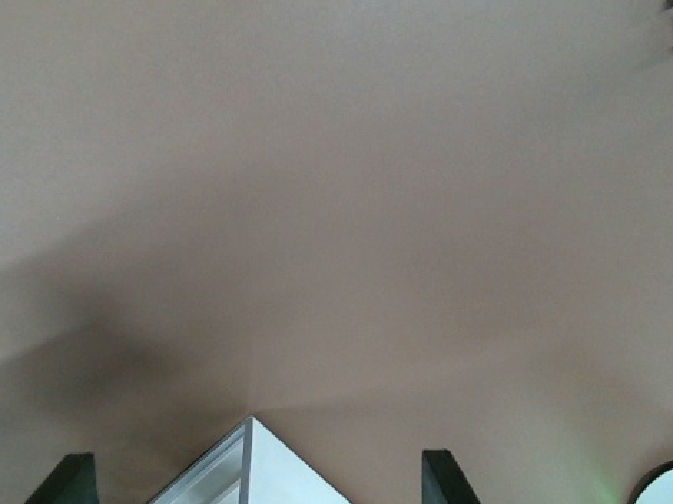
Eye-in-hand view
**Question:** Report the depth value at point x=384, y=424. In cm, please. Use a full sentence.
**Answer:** Measured from the camera, point x=384, y=424 is 58.7cm away.

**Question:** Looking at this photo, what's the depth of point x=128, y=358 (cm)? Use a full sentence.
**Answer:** Point x=128, y=358 sits 53.7cm from the camera.

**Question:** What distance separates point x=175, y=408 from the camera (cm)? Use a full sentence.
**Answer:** The estimated depth of point x=175, y=408 from the camera is 55.9cm.

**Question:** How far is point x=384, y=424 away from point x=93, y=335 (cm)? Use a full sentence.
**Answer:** The straight-line distance between point x=384, y=424 and point x=93, y=335 is 31.1cm.

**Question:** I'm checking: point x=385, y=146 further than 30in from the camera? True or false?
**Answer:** false

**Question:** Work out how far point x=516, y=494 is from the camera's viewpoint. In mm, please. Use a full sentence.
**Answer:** Looking through the camera, point x=516, y=494 is about 632mm away.

